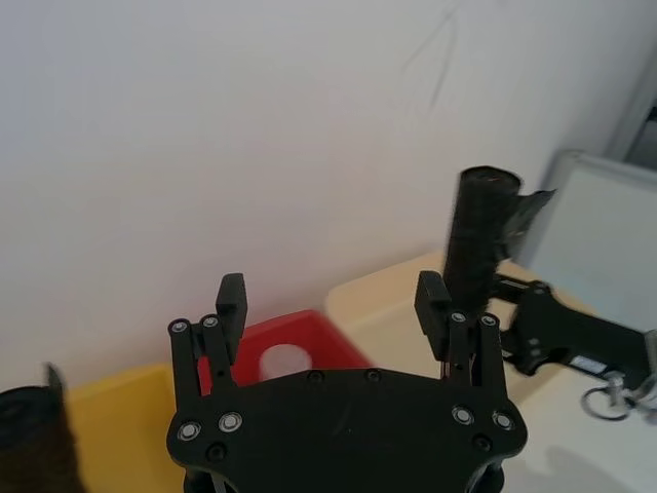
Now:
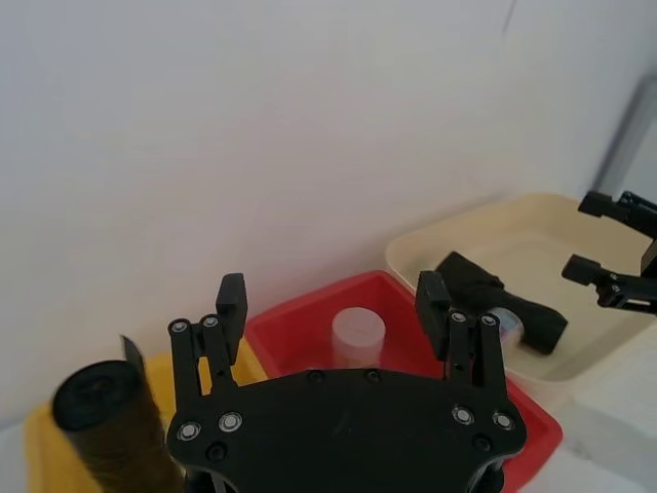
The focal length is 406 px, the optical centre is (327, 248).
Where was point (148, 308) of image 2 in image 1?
[29, 347]
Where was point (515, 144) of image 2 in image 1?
[416, 200]
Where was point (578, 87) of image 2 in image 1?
[470, 155]
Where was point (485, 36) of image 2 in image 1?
[384, 106]
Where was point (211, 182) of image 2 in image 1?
[110, 221]
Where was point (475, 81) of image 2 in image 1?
[377, 144]
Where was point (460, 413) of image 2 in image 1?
on the gripper
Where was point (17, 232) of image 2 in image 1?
out of view
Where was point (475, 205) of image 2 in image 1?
[380, 254]
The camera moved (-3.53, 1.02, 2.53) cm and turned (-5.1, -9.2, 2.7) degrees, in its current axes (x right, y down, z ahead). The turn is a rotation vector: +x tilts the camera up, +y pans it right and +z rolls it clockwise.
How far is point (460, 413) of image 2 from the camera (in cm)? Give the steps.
Same point in image 1: it moves with the camera, so can't triangulate
Depth by eye ~ 12.0 cm
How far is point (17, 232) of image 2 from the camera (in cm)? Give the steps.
Same point in image 1: out of view, so can't triangulate
Depth by eye ~ 30.8 cm
